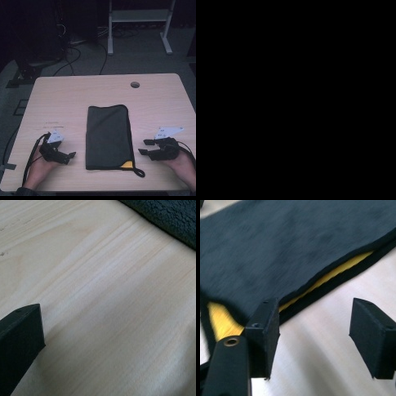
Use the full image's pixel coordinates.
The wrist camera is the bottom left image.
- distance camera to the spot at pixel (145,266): 0.118m
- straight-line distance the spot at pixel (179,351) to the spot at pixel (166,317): 0.020m
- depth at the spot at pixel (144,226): 0.135m
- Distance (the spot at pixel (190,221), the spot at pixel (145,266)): 0.049m
